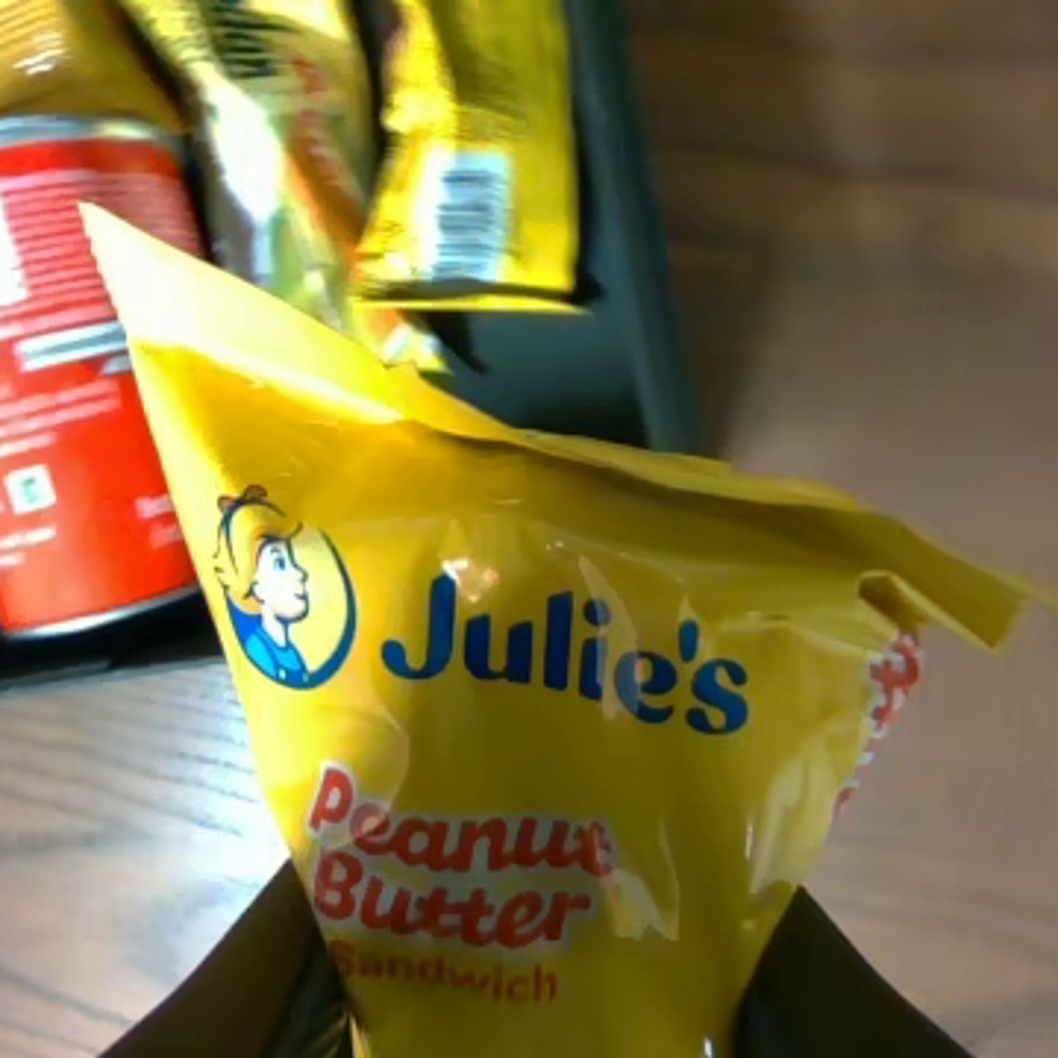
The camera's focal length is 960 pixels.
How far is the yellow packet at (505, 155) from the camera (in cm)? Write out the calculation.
True span: about 3.9 cm
Opposite edges: (389, 155), (571, 155)
Apparent span = 571 - 389 = 182 px
Depth = focal length * true span / apparent span = 960 * 3.9 / 182 = 20.6 cm
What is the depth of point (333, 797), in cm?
6.6
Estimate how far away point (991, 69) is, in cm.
20.7
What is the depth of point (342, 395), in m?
0.073
